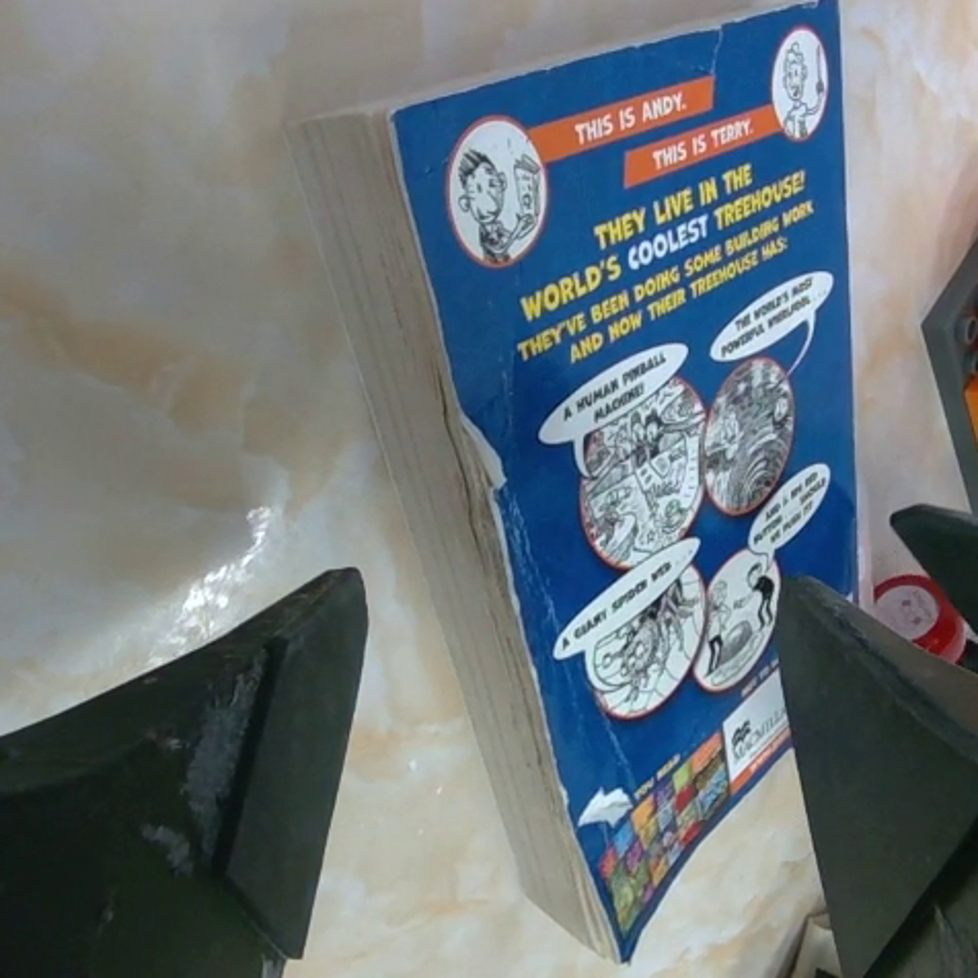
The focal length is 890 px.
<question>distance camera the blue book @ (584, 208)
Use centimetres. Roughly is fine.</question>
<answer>16 cm.</answer>
